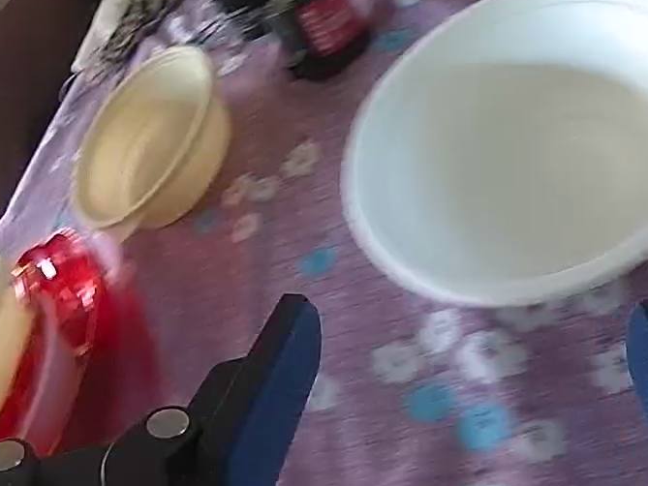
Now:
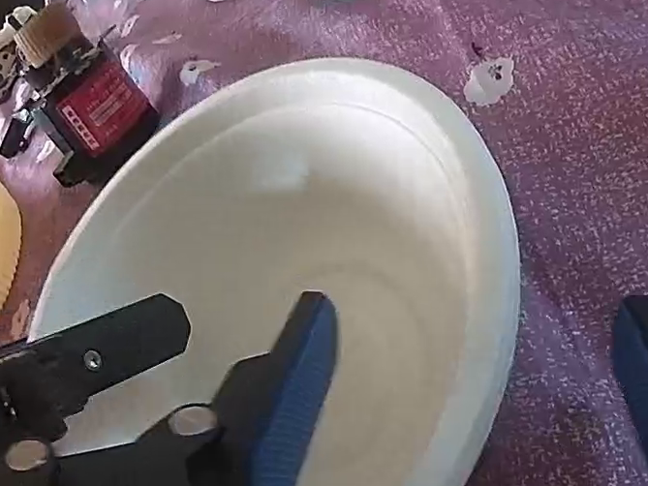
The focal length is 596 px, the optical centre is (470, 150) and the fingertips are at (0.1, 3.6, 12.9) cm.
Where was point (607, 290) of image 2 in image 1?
out of view
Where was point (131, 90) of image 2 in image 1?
[352, 7]
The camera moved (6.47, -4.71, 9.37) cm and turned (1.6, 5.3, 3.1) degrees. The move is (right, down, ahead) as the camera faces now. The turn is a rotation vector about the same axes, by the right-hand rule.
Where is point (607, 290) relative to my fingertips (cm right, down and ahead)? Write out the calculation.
Same point in image 1: out of view, so can't triangulate
Estimated depth ≈ 14.7 cm
Right of the camera ≈ 3.5 cm
Down from the camera ≈ 3.6 cm
Offset = (right, down, depth) − fingertips = (3.5, 3.6, 14.7) − (0.1, 3.6, 12.9) = (3.4, 0.0, 1.8) cm
Between the fingers? no
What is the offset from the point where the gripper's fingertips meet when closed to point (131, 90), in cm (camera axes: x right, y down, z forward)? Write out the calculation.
Same point in image 1: (352, 7)
Lens distortion: too large to triangulate
Estimated depth ≈ 27.5 cm
Right of the camera ≈ -17.8 cm
Down from the camera ≈ -3.2 cm
Offset = (right, down, depth) − fingertips = (-17.8, -3.2, 27.5) − (0.1, 3.6, 12.9) = (-17.9, -6.8, 14.6) cm
Between the fingers? no
